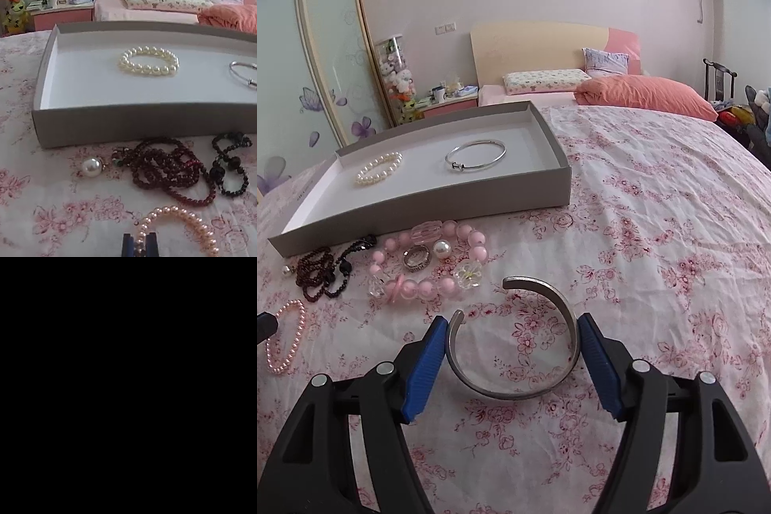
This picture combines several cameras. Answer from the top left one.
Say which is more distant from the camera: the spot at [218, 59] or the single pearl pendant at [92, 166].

The spot at [218, 59]

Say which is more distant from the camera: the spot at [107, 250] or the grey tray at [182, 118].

The grey tray at [182, 118]

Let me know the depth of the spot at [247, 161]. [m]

0.181 m

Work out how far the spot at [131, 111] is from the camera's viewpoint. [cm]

17.0 cm

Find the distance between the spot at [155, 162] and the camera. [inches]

6.8 in

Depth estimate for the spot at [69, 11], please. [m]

1.719 m

